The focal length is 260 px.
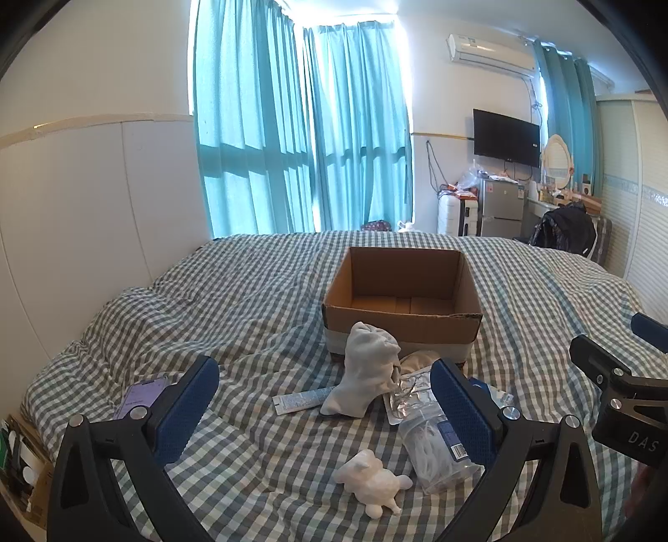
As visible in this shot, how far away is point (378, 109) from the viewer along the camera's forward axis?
1.922 metres

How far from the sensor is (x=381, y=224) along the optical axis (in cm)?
236.2

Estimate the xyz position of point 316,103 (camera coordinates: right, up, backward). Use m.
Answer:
(-0.069, 1.691, -1.940)

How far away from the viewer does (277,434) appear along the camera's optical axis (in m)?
0.268

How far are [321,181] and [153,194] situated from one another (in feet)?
6.205

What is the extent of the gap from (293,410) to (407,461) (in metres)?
0.152

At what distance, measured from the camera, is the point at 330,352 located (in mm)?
386

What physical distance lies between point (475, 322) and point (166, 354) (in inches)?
18.55

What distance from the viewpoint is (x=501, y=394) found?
9.93 inches

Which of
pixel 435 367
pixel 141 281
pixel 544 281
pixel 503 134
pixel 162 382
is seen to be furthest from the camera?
pixel 503 134

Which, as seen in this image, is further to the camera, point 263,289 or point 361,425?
point 263,289

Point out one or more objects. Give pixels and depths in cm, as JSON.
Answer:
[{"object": "small white tube", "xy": [298, 401], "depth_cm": 30.5}, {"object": "gingham bedspread", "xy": [259, 292], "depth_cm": 54.6}, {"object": "small fridge", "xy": [500, 204], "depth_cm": 159.8}, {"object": "grey sock", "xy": [363, 370], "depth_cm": 27.4}, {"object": "small white animal figurine", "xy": [371, 479], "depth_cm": 18.6}, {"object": "open cardboard box", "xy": [401, 288], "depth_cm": 49.1}]

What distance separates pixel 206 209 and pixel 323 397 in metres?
0.834

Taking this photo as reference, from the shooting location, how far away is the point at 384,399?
0.944 feet

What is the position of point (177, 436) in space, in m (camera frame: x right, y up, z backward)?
(-0.049, -0.050, -0.064)

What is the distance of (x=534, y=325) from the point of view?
34.9 cm

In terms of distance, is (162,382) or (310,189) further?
(310,189)

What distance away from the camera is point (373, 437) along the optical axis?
253mm
